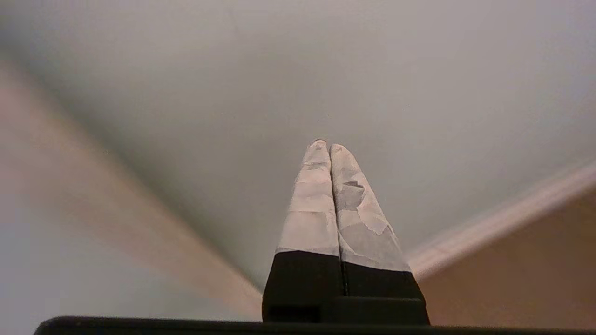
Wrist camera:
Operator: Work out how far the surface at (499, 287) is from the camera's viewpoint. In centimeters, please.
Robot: 73.6
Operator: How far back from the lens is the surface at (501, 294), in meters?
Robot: 0.733
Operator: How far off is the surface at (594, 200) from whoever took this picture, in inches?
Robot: 23.3
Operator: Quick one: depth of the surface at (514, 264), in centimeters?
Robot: 71.7
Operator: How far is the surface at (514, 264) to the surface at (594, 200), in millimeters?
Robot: 223
